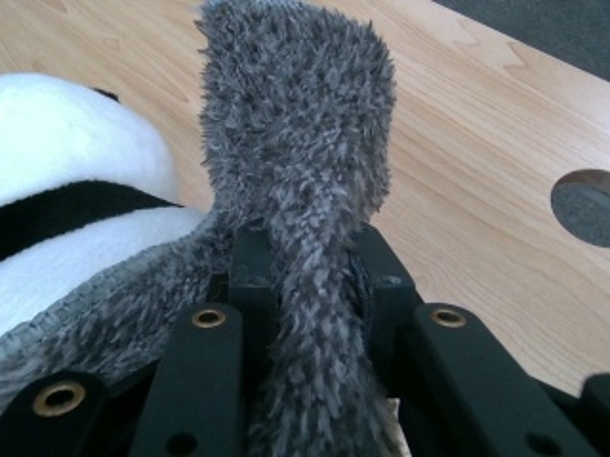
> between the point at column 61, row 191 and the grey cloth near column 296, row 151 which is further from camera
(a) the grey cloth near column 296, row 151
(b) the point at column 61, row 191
b
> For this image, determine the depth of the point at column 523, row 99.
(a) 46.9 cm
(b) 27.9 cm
b
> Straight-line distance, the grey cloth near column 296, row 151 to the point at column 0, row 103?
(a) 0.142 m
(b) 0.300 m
a
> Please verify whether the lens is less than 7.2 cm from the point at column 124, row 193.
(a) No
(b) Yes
a
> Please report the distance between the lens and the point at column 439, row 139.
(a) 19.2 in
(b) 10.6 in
b
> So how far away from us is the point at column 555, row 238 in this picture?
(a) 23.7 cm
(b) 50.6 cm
a
